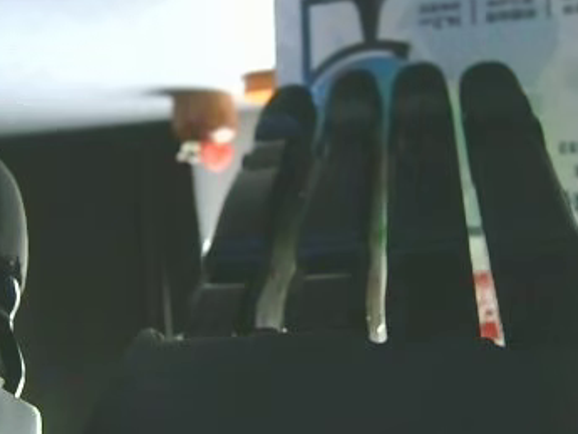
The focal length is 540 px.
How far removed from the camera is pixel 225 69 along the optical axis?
0.35 m

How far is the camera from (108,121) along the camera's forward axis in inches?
23.14

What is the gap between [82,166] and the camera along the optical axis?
2.066ft

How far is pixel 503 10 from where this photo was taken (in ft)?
0.56

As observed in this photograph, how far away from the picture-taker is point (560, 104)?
0.554 ft

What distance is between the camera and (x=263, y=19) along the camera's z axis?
0.817 ft

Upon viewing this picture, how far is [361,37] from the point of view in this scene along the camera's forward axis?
0.18 metres

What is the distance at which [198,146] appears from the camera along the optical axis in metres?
0.42

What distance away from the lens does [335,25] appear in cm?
18.4
